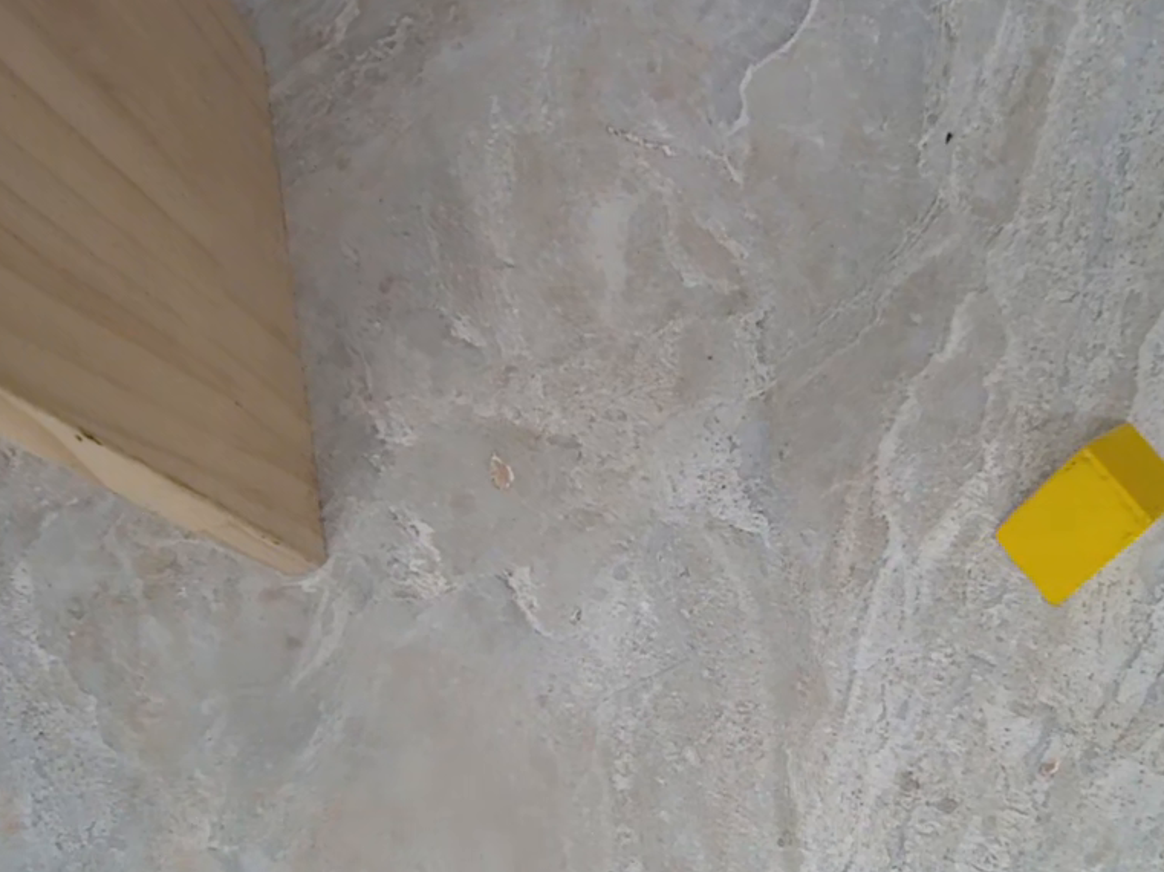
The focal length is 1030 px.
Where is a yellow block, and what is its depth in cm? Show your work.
Position in the image: (1091, 516)
Endpoints: (1021, 571), (1157, 451)
Apparent span = sqrt((1157 - 1021)^2 + (571 - 451)^2) = 181 px
Physical span ≈ 5.6 cm
Distance from the camera = focal length * physical span / apparent span = 1030 * 5.6 / 181 = 31.9 cm
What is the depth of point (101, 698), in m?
0.347
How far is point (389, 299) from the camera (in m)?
0.372
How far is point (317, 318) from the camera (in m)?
0.372
